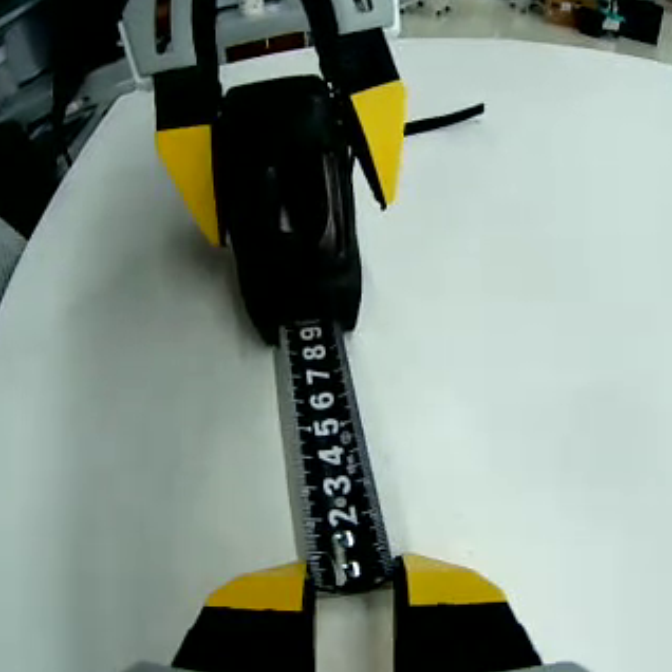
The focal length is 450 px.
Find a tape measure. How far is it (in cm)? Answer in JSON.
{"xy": [349, 558], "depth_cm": 11.0}
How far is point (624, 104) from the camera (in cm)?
33.0
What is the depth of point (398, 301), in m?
0.19
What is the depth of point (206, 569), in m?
0.13
